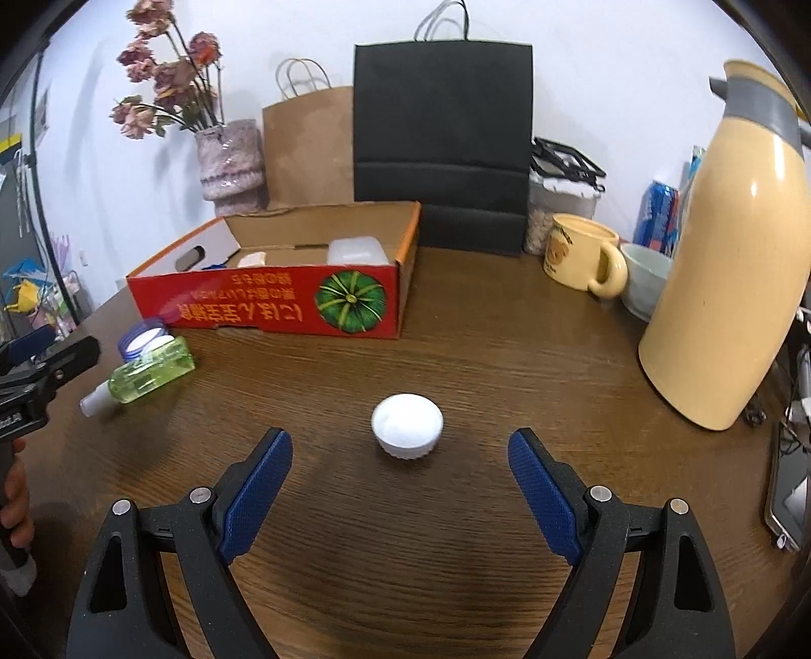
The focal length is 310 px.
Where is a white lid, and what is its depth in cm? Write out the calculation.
Location: (406, 424)
Edge pixels: (372, 426), (442, 426)
Size in the image = 442 − 372 = 70 px
True size ≈ 4.0 cm
Distance = focal length × true size / size in the image = 310 × 4.0 / 70 = 17.7 cm
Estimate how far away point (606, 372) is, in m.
0.226
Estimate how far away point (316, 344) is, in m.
0.260
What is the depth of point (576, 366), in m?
0.233
